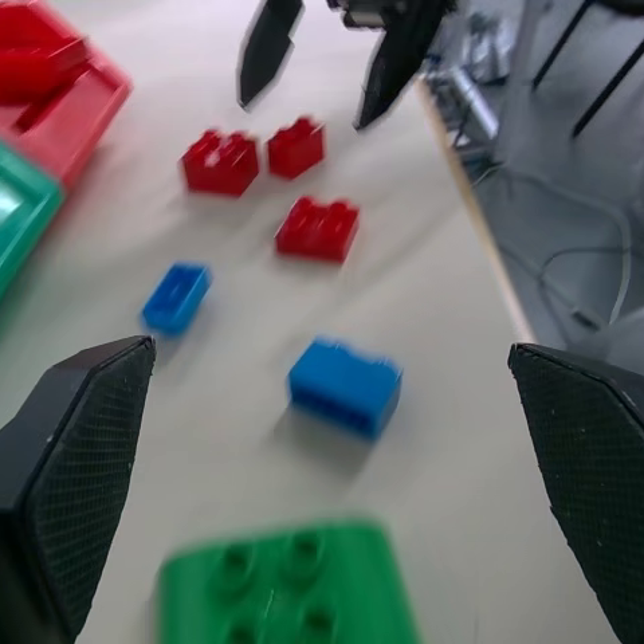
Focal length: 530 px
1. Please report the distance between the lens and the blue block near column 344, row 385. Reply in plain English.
It's roughly 0.166 metres from the lens.
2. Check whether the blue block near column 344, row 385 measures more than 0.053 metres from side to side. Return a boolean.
false
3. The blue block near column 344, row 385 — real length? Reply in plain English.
It measures roughly 0.035 metres.
